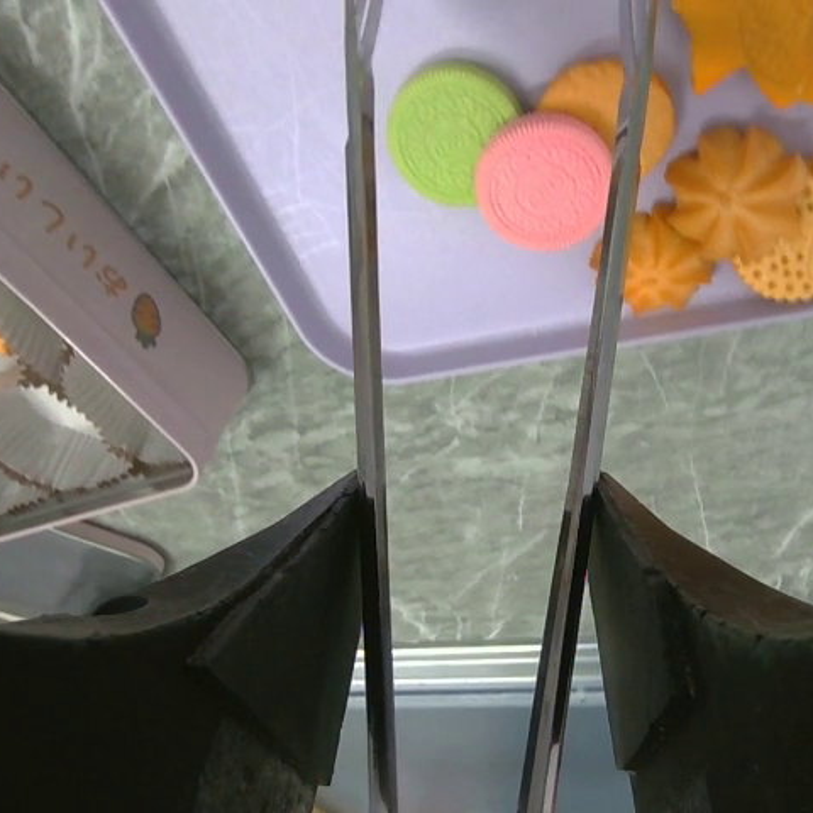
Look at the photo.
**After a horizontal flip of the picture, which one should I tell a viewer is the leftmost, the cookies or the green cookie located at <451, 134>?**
the cookies

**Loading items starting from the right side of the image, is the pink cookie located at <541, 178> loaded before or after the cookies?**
after

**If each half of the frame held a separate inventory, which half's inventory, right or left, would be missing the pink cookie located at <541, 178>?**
left

